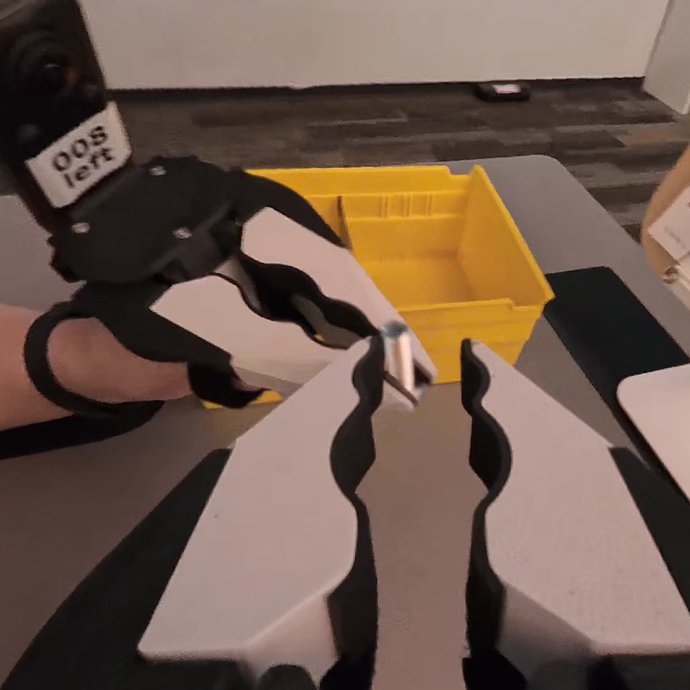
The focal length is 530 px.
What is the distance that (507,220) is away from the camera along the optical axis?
474 mm

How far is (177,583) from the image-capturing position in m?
0.073

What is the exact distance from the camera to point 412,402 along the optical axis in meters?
0.184

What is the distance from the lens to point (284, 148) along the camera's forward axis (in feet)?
8.051

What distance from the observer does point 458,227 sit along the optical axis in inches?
22.81

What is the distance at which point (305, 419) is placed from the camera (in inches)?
4.08

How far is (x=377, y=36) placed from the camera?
2.735 meters

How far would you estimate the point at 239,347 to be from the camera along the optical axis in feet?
0.642

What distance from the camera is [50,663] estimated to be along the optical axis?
6.5 cm
